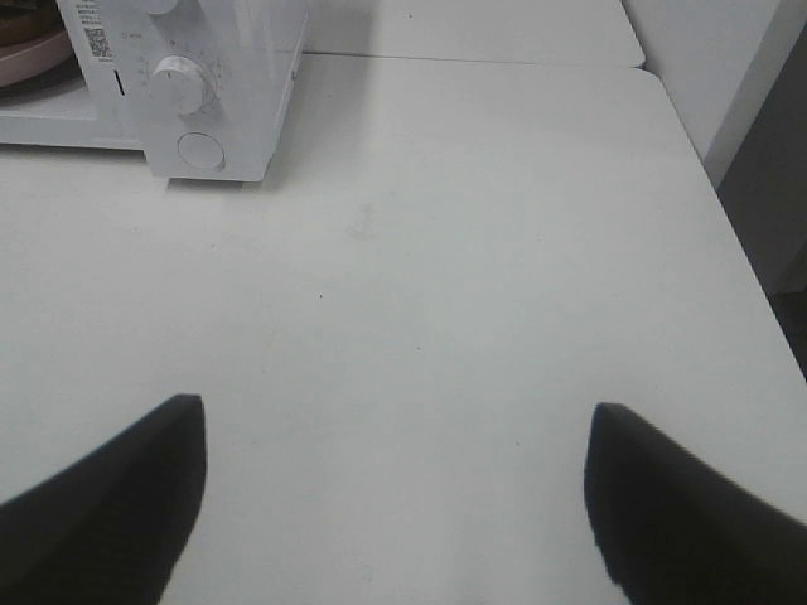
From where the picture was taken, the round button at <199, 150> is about 49.8 centimeters away.
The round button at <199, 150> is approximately 3.6 centimeters in width.
